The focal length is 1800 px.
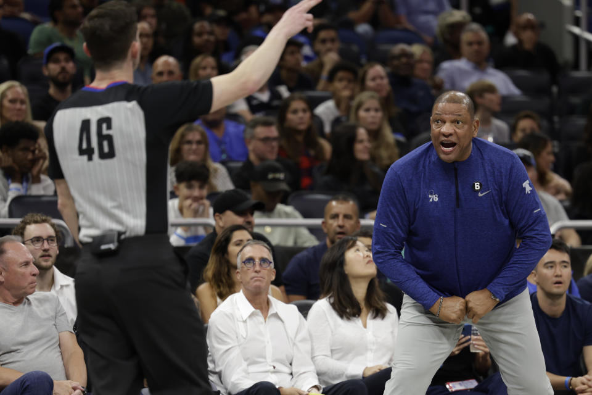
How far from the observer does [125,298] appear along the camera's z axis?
6.88 metres

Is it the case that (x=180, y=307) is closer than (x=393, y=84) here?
Yes

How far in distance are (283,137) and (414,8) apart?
10020mm

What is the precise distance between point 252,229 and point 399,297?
1.49 metres

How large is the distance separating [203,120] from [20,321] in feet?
27.0

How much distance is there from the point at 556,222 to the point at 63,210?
317 inches

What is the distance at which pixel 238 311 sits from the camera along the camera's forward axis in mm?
11422

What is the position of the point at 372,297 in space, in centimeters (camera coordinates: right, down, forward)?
(52, 67, 1211)

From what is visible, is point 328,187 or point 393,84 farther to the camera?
point 393,84

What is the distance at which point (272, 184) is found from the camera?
15.8 m

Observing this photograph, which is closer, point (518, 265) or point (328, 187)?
point (518, 265)

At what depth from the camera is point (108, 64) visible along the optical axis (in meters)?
7.27

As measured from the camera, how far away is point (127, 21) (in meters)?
7.18

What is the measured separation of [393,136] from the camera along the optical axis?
19141 mm

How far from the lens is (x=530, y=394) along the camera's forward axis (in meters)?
8.87

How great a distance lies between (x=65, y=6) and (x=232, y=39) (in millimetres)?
4226

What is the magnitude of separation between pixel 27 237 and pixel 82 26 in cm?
484

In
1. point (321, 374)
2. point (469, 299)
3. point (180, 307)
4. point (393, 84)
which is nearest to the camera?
point (180, 307)

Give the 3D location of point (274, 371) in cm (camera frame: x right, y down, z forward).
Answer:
(-13, 110, 1139)

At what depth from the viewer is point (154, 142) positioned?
7043mm

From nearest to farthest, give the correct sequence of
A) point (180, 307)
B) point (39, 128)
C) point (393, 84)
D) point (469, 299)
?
1. point (180, 307)
2. point (469, 299)
3. point (39, 128)
4. point (393, 84)

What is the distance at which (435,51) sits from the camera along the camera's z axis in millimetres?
26016

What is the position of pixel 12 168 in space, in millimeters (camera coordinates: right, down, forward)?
(-2417, -245, 15320)
